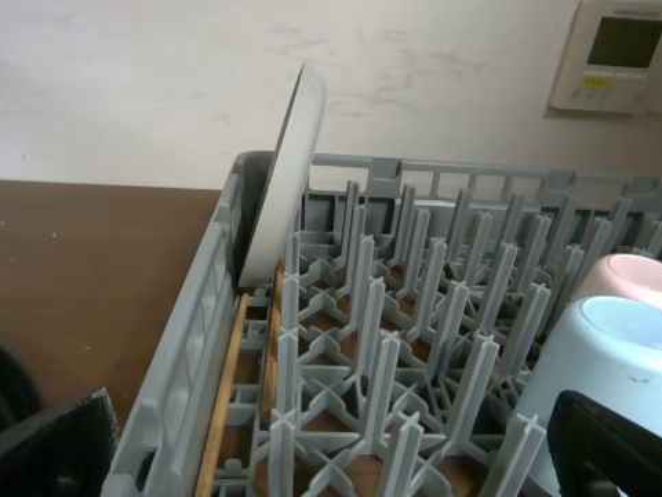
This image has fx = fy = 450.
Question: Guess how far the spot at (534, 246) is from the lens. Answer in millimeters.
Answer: 408 millimeters.

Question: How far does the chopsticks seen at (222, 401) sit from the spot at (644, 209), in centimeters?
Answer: 48.1 centimeters.

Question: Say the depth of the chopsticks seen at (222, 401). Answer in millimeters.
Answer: 277 millimeters.

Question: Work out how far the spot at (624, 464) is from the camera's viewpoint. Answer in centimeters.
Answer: 7.2 centimeters.

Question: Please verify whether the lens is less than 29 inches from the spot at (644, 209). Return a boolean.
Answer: True

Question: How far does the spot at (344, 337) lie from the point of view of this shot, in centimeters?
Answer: 35.5 centimeters.

